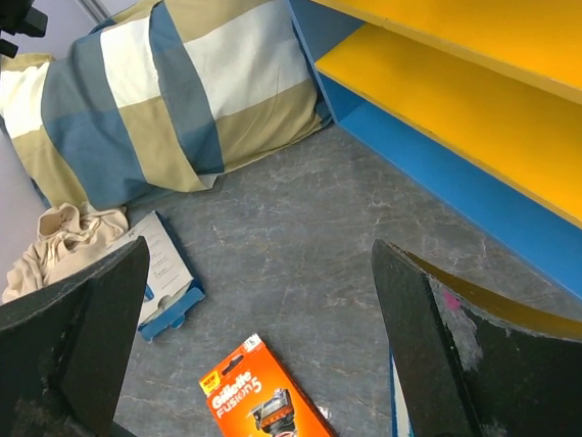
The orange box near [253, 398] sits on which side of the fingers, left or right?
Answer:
The orange box near [253, 398] lies to the gripper's left.
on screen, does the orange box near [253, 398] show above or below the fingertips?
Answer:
In the picture, the orange box near [253, 398] is below the fingertips.
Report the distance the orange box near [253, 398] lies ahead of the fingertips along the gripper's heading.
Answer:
Along where the gripper points, the separation between its tips and the orange box near [253, 398] is 1.6 in.
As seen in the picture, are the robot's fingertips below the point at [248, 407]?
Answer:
No.
